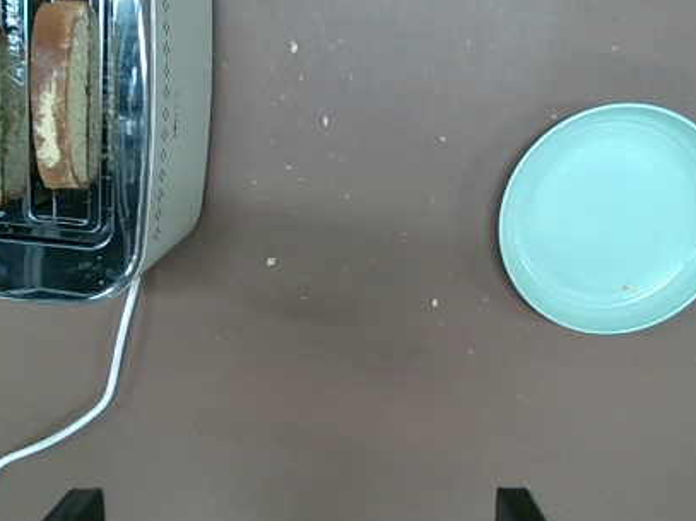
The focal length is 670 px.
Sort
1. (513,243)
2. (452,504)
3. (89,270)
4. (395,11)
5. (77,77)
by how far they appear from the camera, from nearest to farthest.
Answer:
(77,77) → (89,270) → (395,11) → (513,243) → (452,504)

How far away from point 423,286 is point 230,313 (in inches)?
6.95

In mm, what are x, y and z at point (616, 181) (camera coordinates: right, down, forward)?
(227, -67, 559)

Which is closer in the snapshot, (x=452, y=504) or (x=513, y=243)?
(x=513, y=243)

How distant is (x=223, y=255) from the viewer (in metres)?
0.589

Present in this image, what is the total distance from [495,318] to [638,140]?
0.636 ft

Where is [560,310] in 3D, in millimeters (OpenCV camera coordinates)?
(186, 44, 584)

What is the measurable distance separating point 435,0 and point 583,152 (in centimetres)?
17.6

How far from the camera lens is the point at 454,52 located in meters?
0.541

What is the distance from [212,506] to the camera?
2.157 feet

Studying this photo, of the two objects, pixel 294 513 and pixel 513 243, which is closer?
pixel 513 243

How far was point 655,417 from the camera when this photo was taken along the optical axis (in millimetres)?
623

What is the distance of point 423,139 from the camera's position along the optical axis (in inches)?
22.04

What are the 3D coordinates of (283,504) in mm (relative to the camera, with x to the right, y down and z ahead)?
(-64, 241, 655)

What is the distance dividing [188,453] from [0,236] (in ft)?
1.045

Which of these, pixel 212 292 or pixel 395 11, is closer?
pixel 395 11

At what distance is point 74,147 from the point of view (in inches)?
14.25

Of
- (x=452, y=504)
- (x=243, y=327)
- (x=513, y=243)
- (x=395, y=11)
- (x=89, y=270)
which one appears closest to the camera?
(x=89, y=270)

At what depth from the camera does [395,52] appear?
54.2 centimetres

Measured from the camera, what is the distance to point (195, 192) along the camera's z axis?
1.736 feet

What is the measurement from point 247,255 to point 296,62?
0.172m

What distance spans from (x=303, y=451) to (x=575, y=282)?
0.979 ft

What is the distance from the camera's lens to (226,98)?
554 mm
